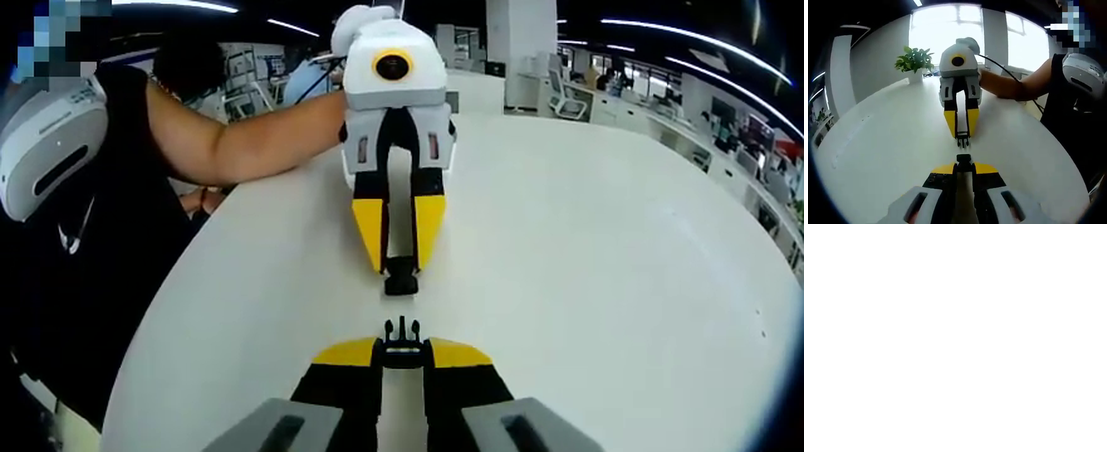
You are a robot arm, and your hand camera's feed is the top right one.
<question>Give the depth of the white table at (878, 140) relative to the camera. (Unit: m)</question>
<answer>0.176</answer>
<question>Tell me: the surface at (923, 36) or the potted green plant at (915, 60), which is nearer the camera?</question>
<answer>potted green plant at (915, 60)</answer>
<question>which one closer to camera, the surface at (945, 123) or the surface at (920, 45)?</question>
<answer>surface at (945, 123)</answer>
<question>which one is more distant the surface at (936, 71) or the surface at (880, 141)</question>
<answer>surface at (936, 71)</answer>
<question>What's the depth to the surface at (916, 39) in m?</question>
<answer>1.582</answer>
<question>distance camera the surface at (972, 77)
(Unit: m)</question>
<answer>0.213</answer>
<question>Not the pixel distance, the real one: how far is the white table at (878, 140) from the potted green plant at (915, 60) in m?</question>
<answer>0.750</answer>
